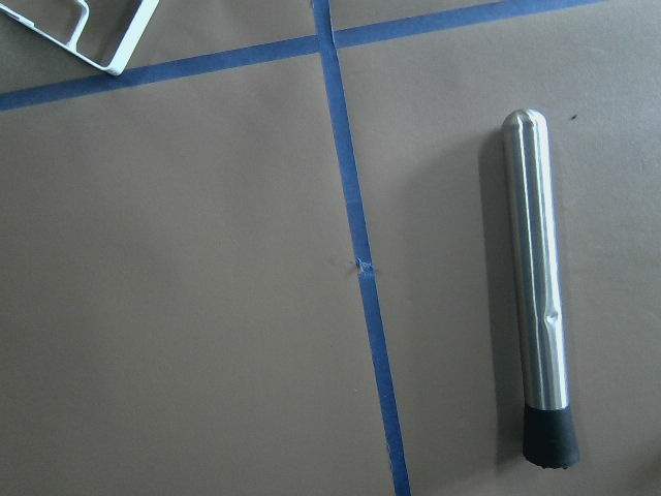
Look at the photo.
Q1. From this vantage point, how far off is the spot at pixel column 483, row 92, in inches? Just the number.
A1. 11.0

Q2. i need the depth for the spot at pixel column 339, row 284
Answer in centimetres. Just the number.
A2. 29.4

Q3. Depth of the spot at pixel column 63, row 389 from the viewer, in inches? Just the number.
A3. 11.8

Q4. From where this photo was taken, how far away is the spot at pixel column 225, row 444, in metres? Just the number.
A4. 0.305

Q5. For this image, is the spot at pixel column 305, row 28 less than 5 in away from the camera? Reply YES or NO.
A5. NO

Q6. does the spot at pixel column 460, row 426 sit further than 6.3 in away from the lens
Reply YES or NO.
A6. YES

